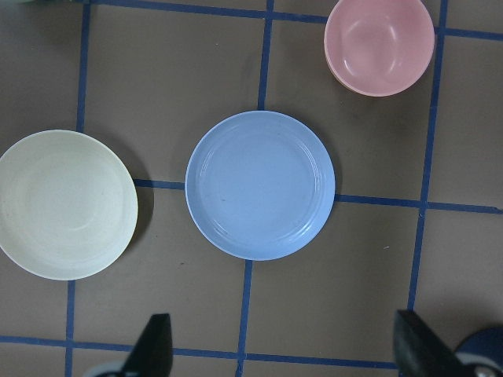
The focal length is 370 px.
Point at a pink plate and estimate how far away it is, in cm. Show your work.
Location: (380, 41)
Endpoints: (324, 48), (433, 48)
Span in the image = 433 − 324 = 109 px
Actual span ≈ 13.3 cm
Depth = focal length × actual span / span in the image = 370 × 13.3 / 109 = 45.1 cm
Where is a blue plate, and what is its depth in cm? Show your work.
Location: (261, 178)
Endpoints: (185, 185), (335, 185)
Span in the image = 335 − 185 = 150 px
Actual span ≈ 20.2 cm
Depth = focal length × actual span / span in the image = 370 × 20.2 / 150 = 49.8 cm
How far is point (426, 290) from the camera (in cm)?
52.9
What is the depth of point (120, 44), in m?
0.495
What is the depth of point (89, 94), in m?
0.499
